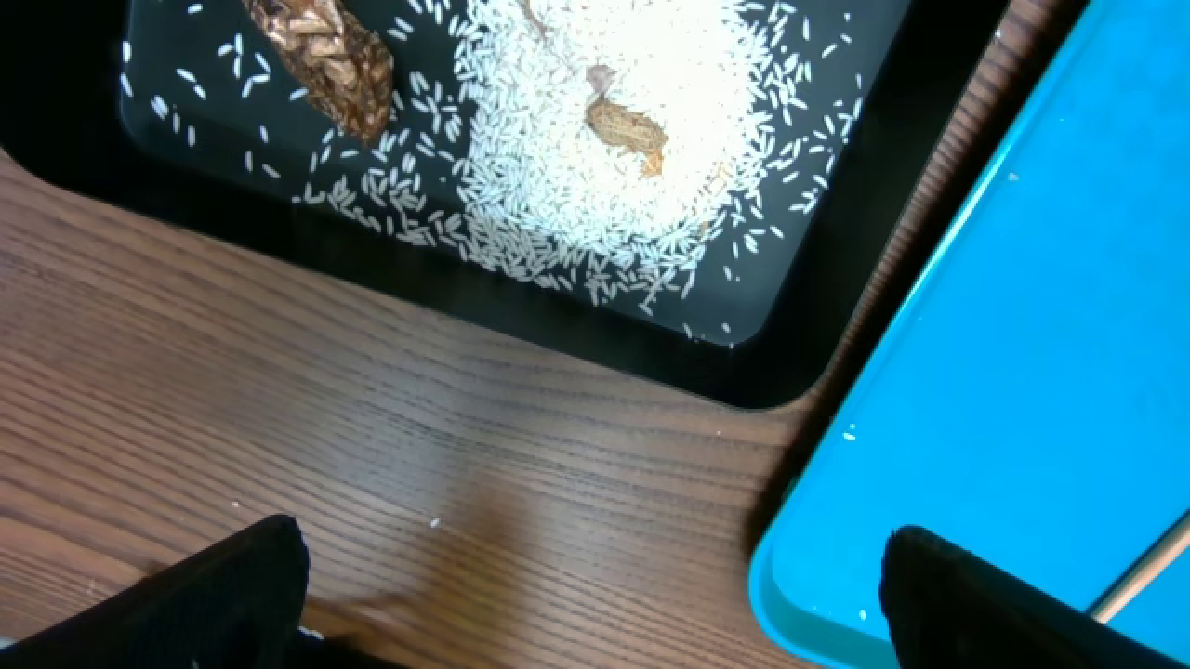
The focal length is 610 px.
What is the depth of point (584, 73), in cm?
20.5
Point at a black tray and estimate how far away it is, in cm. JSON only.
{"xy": [67, 132], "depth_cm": 18.9}
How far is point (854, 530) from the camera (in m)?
0.272
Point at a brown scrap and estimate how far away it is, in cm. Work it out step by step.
Pixel: (337, 58)
Edges: (298, 79), (367, 32)
Span in pixels = sqrt((367 - 298)^2 + (79 - 32)^2) = 83 px
Physical span ≈ 2.6 cm
Distance = focal length * physical span / span in pixels = 610 * 2.6 / 83 = 19.1 cm
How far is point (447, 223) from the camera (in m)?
0.222
